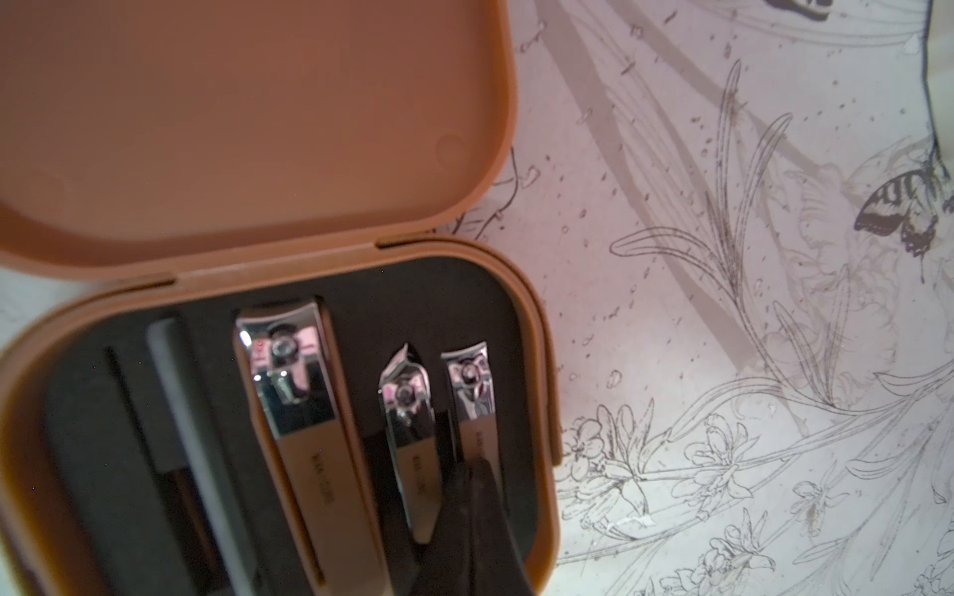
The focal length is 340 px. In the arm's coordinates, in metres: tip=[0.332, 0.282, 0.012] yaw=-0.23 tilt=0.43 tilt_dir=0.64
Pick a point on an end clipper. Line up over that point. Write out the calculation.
End clipper: at (472, 392)
Spot straight below the gripper: (463, 461)
Gap right in the image ~ -0.001 m
Gap up in the image ~ 0.027 m
Image right, in the arm's axes = (cos(yaw), sin(yaw)) = (cos(-0.23), sin(-0.23)) = (0.974, -0.228)
Image up, in the arm's axes = (-sin(yaw), cos(yaw)) = (0.228, 0.974)
Move = gap right * image right + gap up * image up = -0.001 * (0.974, -0.228) + 0.027 * (0.228, 0.974) = (0.005, 0.027) m
Target = tip + move = (0.332, 0.282) + (0.005, 0.027) = (0.337, 0.309) m
Length of the move = sqrt(0.005**2 + 0.027**2) = 0.027 m
Already lined up (within 0.02 m)? 0.027 >= 0.02, so no
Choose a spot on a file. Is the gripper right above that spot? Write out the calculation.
File: at (181, 392)
Spot straight below the gripper: (463, 461)
Gap right in the image ~ -0.064 m
Gap up in the image ~ 0.033 m
Image right, in the arm's axes = (cos(yaw), sin(yaw)) = (cos(-0.23), sin(-0.23)) = (0.974, -0.228)
Image up, in the arm's axes = (-sin(yaw), cos(yaw)) = (0.228, 0.974)
Move = gap right * image right + gap up * image up = -0.064 * (0.974, -0.228) + 0.033 * (0.228, 0.974) = (-0.055, 0.047) m
Target = tip + move = (0.332, 0.282) + (-0.055, 0.047) = (0.277, 0.329) m
Length of the move = sqrt((-0.055)**2 + 0.047**2) = 0.072 m
Lined up (within 0.02 m)? 0.072 >= 0.02, so no
